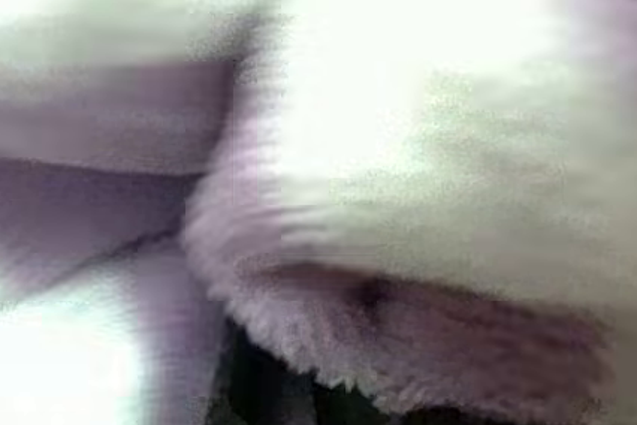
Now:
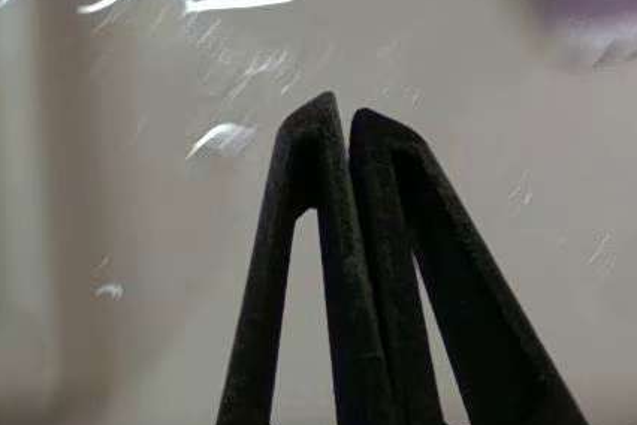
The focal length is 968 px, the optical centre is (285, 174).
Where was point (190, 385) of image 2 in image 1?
out of view
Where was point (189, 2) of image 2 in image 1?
out of view
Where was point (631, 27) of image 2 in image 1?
out of view
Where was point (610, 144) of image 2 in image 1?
out of view
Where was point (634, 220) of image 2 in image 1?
out of view
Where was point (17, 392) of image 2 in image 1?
out of view
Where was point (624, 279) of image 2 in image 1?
out of view
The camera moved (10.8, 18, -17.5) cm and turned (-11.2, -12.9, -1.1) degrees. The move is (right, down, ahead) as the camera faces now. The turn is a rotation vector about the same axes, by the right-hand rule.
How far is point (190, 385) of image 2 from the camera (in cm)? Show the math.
In image 1: out of view, so can't triangulate
Depth by eye ≈ 33.0 cm
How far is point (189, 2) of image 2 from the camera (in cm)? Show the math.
In image 1: out of view, so can't triangulate
Depth by eye ≈ 35.2 cm
